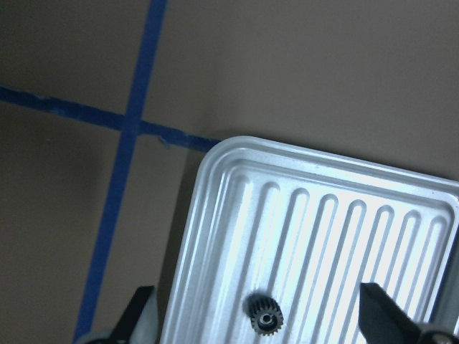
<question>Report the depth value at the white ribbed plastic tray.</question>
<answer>22.4 cm</answer>
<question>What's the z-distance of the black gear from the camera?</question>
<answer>22.6 cm</answer>
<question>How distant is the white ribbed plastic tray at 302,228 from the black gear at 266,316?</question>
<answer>6.5 cm</answer>
